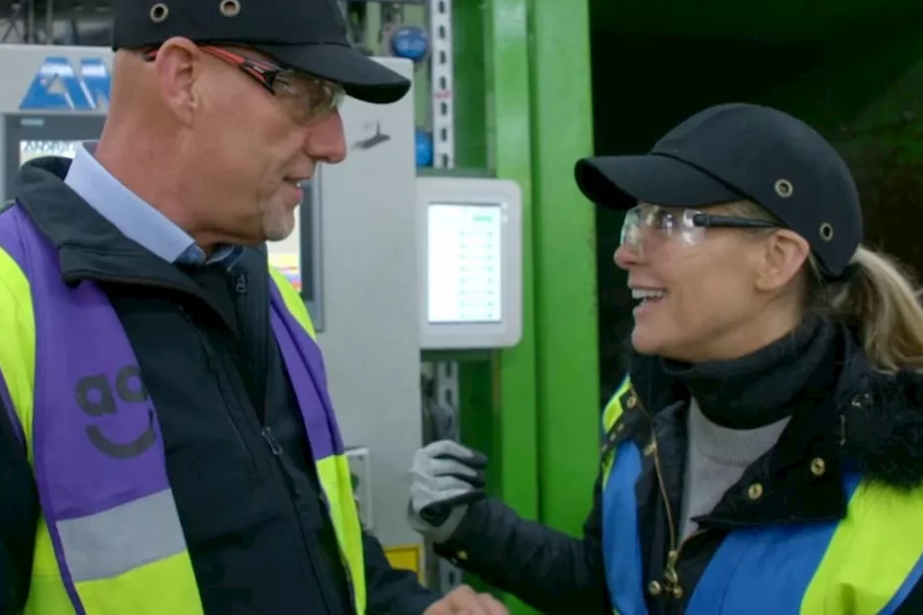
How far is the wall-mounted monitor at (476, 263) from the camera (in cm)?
137.8
